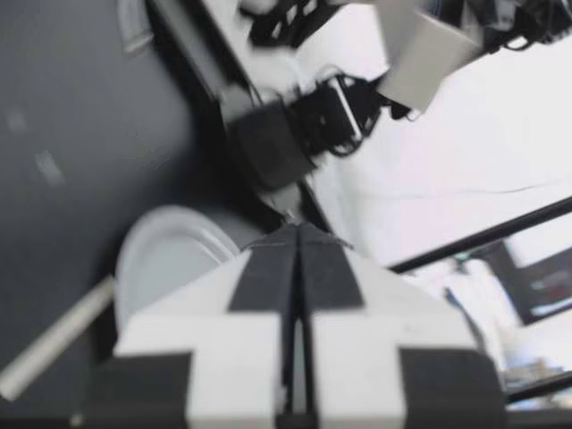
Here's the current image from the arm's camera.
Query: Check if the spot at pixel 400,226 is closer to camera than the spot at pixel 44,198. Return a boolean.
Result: false
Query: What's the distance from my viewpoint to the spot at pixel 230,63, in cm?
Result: about 90.4 centimeters
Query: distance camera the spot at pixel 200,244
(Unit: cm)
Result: about 60.7 centimeters
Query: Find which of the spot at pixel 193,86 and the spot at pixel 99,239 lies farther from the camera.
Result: the spot at pixel 193,86
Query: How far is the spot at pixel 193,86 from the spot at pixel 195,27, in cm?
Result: about 14.3 centimeters
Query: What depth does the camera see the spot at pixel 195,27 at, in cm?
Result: about 84.8 centimeters
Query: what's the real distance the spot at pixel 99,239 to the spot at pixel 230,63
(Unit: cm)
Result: about 50.3 centimeters
